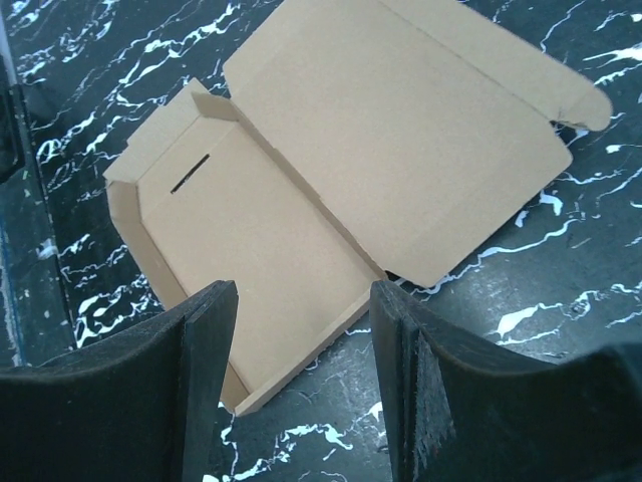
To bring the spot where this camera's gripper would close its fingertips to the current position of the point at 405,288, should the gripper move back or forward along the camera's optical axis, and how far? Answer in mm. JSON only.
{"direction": "forward", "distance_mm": 119}

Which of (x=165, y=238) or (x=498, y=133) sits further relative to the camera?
(x=165, y=238)

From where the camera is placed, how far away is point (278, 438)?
0.28 meters

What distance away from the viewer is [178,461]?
0.09m

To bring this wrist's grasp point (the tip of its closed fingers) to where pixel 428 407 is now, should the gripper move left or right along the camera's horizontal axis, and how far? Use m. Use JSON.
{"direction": "right", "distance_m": 0.031}

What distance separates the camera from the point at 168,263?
343 mm

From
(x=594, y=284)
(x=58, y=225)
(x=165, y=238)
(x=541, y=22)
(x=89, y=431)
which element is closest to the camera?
(x=89, y=431)

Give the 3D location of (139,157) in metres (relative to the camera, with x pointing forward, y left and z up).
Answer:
(0.366, 0.170, 0.082)

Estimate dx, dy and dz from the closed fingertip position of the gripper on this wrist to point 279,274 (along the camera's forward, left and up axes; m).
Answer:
(0.153, 0.024, -0.006)

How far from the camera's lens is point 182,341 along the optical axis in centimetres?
9.5

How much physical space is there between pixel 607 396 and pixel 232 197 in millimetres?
318

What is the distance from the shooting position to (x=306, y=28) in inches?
11.97

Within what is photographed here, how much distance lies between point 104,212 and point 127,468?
14.56 inches

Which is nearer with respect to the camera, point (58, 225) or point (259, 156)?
point (259, 156)

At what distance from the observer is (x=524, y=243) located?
0.812 feet

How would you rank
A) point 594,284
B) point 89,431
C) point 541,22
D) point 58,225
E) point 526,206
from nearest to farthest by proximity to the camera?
point 89,431, point 594,284, point 526,206, point 541,22, point 58,225

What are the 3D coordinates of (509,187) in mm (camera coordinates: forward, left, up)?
(223, -106, 33)

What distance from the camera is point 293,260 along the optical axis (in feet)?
0.99

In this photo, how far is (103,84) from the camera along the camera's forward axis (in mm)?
429

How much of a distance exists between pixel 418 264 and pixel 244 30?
0.29 metres

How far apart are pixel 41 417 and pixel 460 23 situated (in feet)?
0.99

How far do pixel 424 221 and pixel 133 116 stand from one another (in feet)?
1.06

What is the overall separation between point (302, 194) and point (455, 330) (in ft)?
0.76

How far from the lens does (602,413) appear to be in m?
0.04

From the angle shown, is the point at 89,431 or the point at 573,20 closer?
the point at 89,431

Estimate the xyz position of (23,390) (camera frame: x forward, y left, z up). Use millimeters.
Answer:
(44, 34, -17)

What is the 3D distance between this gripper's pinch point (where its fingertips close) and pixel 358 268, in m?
0.14
